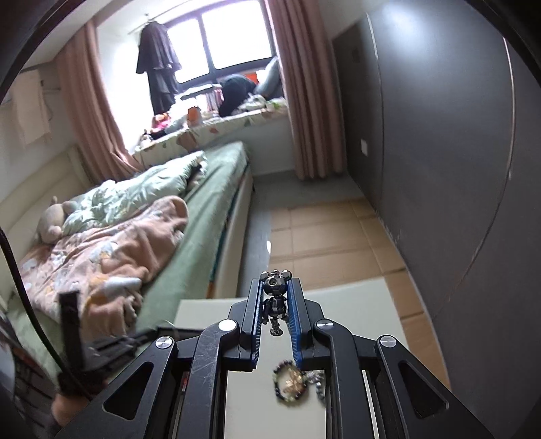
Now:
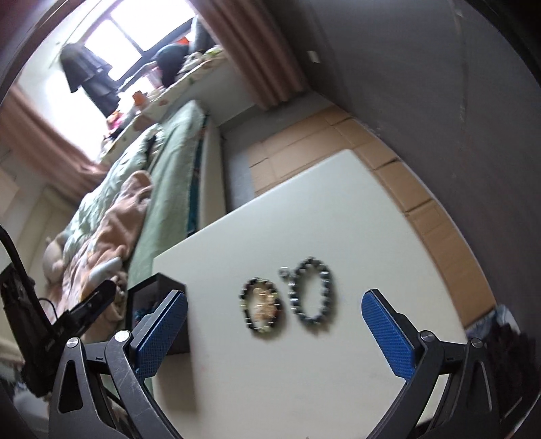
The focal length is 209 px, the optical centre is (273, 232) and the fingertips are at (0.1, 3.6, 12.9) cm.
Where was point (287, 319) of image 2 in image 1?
[309, 397]
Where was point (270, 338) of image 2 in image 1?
[292, 407]
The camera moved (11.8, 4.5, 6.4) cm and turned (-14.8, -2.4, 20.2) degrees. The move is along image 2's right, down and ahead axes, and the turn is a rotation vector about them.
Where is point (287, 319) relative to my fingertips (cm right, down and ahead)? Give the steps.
Same point in image 1: (309, 397)
Lens distortion: too large to triangulate
Depth ≈ 21.7 cm
Right of the camera ≈ 1.5 cm
Down from the camera ≈ 9.7 cm
From the fingertips = (right, down, depth) − fingertips = (1.5, 9.7, 21.7) − (0.1, 3.6, 12.9) = (1.4, 6.1, 8.8) cm
If I closed now, would that point be between the fingertips? no
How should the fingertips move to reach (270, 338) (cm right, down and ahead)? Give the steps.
Same point in image 1: (292, 407)
Lens distortion: too large to triangulate
Depth ≈ 21.4 cm
Right of the camera ≈ -0.4 cm
Down from the camera ≈ 11.9 cm
From the fingertips = (right, down, depth) − fingertips = (-0.4, 11.9, 21.4) − (0.1, 3.6, 12.9) = (-0.5, 8.3, 8.5) cm
If I closed now, would that point be between the fingertips? no
